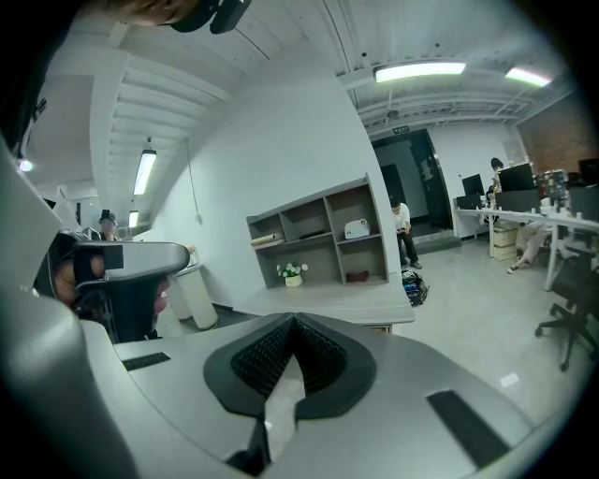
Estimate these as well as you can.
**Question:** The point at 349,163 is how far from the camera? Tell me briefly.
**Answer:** The depth is 75 cm.

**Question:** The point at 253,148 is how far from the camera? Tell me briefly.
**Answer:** The depth is 99 cm.

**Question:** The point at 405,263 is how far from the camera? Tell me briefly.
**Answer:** The depth is 210 cm.

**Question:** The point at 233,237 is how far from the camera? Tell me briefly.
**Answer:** The depth is 128 cm.

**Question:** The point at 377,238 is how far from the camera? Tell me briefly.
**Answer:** The depth is 77 cm.

